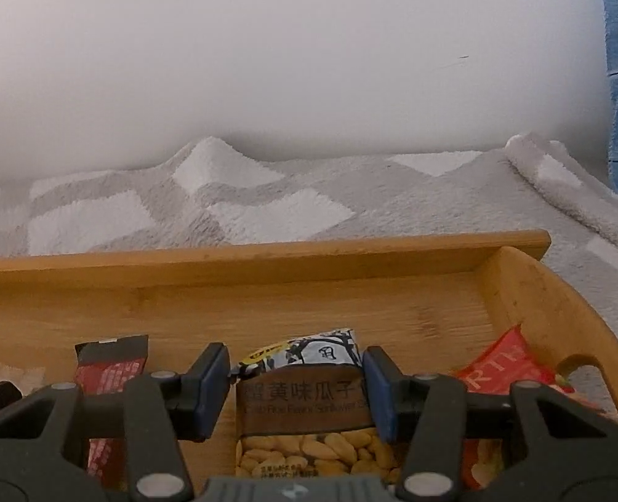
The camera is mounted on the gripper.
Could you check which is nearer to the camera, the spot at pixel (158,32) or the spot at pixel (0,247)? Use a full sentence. Between the spot at pixel (0,247) and the spot at pixel (158,32), the nearer to the camera turns out to be the spot at pixel (0,247).
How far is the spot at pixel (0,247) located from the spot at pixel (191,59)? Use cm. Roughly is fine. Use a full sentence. Measured in 3D, the distance from the spot at pixel (0,247) to the spot at pixel (191,59) is 21 centimeters.
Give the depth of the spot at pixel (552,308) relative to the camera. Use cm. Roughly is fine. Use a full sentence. The camera sees the spot at pixel (552,308) at a depth of 17 centimeters.
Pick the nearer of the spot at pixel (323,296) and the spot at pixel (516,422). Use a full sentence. Of the spot at pixel (323,296) and the spot at pixel (516,422), the one in front from the camera's view is the spot at pixel (516,422).
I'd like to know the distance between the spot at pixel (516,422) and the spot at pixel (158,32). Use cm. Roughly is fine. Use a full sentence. As the crow flies, the spot at pixel (516,422) to the spot at pixel (158,32) is 37 centimeters.
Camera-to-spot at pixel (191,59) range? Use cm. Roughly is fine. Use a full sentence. The spot at pixel (191,59) has a depth from the camera of 35 centimeters.
